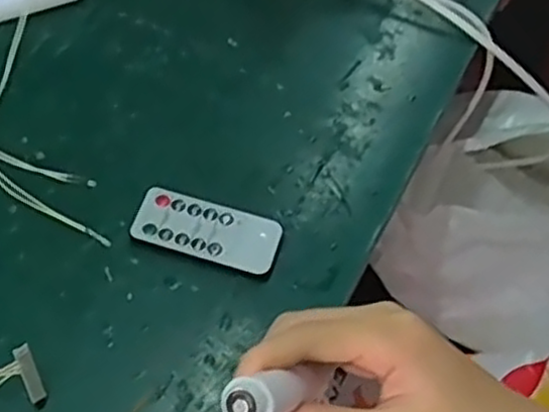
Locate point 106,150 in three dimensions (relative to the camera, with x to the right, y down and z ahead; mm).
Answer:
(-108, -35, 465)

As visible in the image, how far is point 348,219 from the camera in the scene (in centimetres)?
45.0

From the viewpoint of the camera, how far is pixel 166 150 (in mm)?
472

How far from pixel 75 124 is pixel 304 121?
5.91 inches

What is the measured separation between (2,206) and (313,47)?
245mm

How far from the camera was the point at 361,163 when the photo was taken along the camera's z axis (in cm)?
47.8

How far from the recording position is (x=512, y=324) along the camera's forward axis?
0.73 meters

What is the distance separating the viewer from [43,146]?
1.524 feet

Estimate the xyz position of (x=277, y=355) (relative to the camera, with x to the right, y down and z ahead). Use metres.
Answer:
(0.000, 0.061, 0.297)

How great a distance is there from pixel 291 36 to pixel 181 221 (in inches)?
7.25

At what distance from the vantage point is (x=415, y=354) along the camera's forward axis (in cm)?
29.6

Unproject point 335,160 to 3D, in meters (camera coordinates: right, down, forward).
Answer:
(0.036, -0.028, 0.479)

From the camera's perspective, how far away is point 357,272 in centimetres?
42.7

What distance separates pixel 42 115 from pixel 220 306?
0.18 metres

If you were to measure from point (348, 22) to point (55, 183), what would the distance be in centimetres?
25.0

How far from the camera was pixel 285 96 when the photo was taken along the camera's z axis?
507 mm

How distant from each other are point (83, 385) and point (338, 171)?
20.7 cm

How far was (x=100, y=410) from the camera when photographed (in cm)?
36.6
